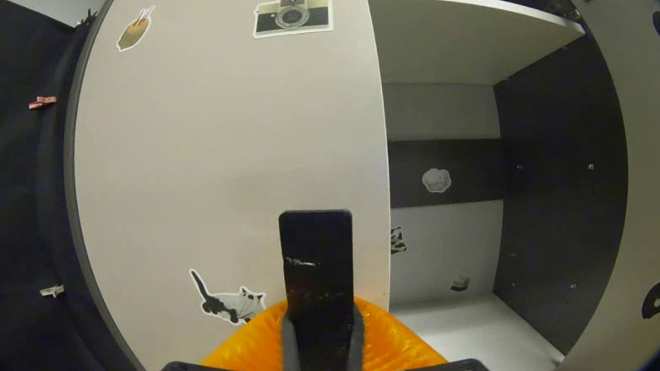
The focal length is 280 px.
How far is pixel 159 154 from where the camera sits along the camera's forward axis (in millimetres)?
147

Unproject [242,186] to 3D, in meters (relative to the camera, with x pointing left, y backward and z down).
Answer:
(0.048, -0.144, 0.001)

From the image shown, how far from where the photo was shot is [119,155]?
149 mm

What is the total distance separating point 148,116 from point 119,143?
0.034m

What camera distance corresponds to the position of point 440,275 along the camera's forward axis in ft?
1.456

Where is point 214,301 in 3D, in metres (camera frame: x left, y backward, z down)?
(0.076, -0.152, 0.087)

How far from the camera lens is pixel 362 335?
0.321ft

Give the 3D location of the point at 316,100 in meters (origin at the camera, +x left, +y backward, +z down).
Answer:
(0.007, -0.137, -0.051)

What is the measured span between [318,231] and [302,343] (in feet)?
0.223

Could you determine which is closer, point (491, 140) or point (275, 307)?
point (275, 307)

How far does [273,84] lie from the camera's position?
0.455 feet

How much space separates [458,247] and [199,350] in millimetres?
436

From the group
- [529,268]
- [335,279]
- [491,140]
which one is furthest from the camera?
[491,140]

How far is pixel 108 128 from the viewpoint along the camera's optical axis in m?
0.149

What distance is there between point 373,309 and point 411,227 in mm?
343

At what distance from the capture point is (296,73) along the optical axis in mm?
137

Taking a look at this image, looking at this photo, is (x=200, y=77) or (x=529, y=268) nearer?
(x=200, y=77)

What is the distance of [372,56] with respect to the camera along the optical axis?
0.437 feet

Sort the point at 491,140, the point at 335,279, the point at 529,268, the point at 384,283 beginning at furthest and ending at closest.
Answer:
the point at 491,140 → the point at 529,268 → the point at 384,283 → the point at 335,279

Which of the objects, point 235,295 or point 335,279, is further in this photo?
point 235,295

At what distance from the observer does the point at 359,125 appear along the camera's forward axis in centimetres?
13.6

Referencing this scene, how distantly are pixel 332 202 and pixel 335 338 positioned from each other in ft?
0.259

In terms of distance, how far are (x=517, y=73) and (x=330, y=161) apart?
15.13 inches
